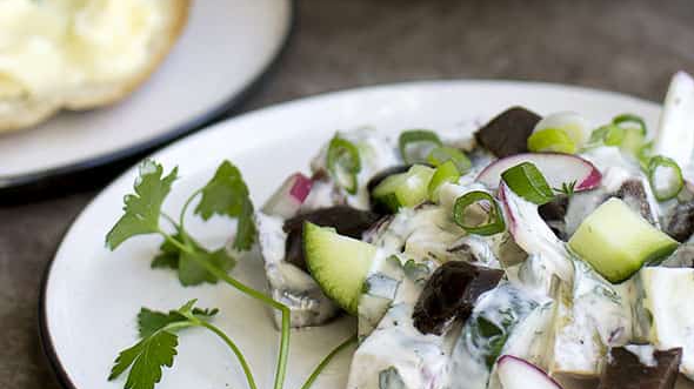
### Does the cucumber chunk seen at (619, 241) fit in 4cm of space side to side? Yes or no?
yes

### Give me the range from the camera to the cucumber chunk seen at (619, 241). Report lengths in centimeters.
54.3cm

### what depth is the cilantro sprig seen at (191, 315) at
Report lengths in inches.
22.3in

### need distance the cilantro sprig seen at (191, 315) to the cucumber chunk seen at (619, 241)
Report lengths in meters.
0.109m

